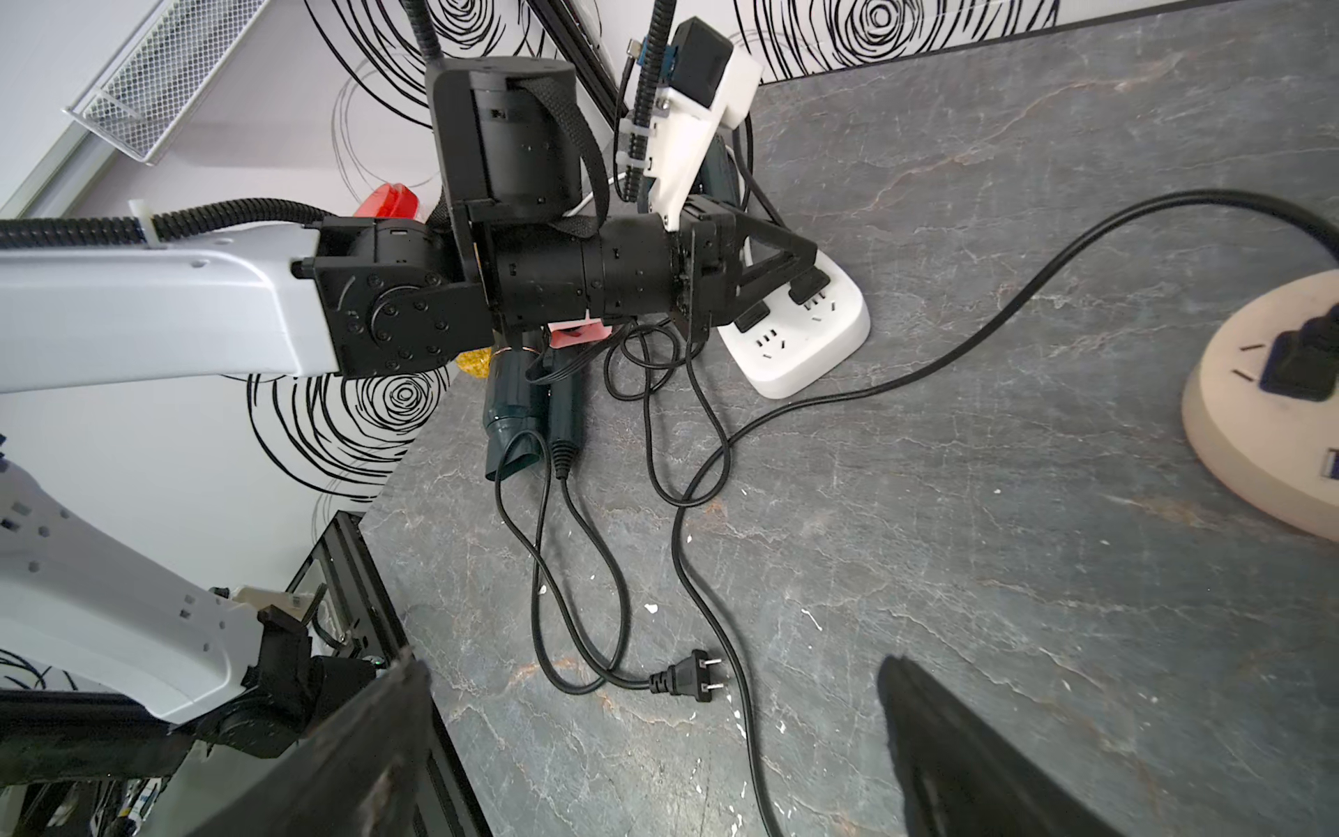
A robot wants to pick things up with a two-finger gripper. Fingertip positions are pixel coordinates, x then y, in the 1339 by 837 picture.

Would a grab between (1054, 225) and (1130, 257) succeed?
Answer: No

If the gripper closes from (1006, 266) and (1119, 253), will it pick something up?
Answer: Yes

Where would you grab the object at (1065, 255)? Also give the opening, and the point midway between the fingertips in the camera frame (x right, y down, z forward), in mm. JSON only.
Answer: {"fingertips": [[1027, 259], [1082, 282]], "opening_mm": 34, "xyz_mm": [245, -83, 287]}

